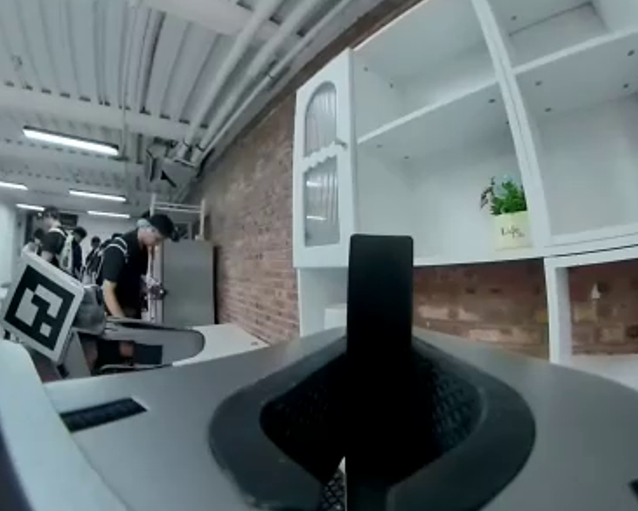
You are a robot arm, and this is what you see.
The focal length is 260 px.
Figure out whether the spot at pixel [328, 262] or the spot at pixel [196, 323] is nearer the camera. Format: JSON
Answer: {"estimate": "spot at pixel [328, 262]"}
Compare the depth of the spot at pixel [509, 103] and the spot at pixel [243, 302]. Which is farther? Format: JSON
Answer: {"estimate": "spot at pixel [243, 302]"}
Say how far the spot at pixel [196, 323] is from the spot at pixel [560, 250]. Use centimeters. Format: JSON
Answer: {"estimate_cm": 284.2}
